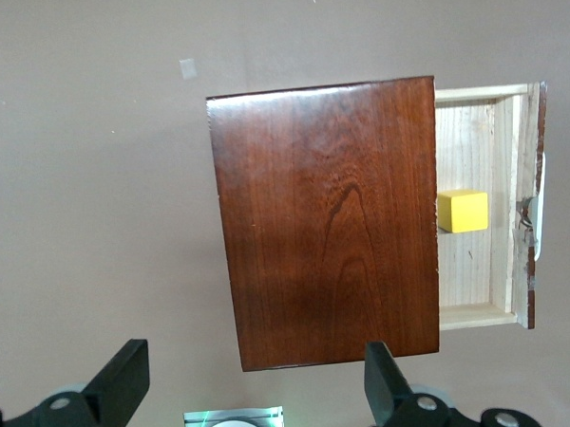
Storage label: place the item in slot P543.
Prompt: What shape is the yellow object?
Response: It is shaped like a cube.

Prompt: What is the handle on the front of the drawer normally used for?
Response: Pulling the drawer open

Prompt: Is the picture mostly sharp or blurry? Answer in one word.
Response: Sharp

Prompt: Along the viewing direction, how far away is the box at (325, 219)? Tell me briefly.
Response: The estimated depth of the box at (325, 219) from the camera is 17.2 inches.

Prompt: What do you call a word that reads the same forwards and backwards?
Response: A palindrome

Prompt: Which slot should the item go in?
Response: The item should go in slot P543.

